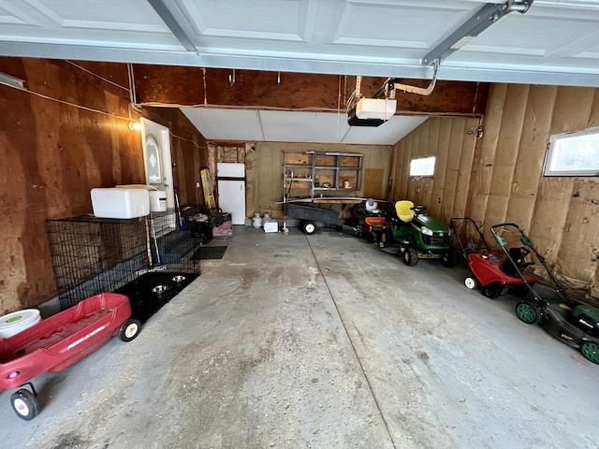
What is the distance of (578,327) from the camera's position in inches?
75.2

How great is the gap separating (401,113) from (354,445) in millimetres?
3911

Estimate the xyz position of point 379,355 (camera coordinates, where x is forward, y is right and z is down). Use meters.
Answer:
(1.78, 0.60, 0.98)

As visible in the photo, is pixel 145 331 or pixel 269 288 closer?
pixel 145 331

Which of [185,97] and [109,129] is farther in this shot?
[185,97]

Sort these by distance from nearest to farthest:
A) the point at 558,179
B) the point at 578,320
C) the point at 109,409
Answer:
the point at 109,409, the point at 578,320, the point at 558,179

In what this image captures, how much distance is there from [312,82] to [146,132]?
2.54 metres

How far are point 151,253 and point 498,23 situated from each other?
390 centimetres

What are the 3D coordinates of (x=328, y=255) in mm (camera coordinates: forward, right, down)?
(4074, 490, 538)

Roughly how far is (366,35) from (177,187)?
4.20 m

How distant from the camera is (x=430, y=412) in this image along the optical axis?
4.42ft

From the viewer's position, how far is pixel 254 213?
6578mm

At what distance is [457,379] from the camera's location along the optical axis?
1584 millimetres

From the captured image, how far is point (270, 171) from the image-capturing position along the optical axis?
6.38 meters

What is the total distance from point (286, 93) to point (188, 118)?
105 inches

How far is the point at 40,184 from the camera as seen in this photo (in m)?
1.98

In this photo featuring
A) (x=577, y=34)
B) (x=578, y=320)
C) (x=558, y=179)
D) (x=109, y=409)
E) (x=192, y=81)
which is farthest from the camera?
(x=192, y=81)

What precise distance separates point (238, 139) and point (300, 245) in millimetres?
3381

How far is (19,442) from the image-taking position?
3.74 ft

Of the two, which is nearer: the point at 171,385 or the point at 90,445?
the point at 90,445

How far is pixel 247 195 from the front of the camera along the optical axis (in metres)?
6.50

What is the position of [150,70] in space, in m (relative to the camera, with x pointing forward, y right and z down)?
(3.17, -2.00, -2.06)

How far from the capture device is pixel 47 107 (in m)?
2.02
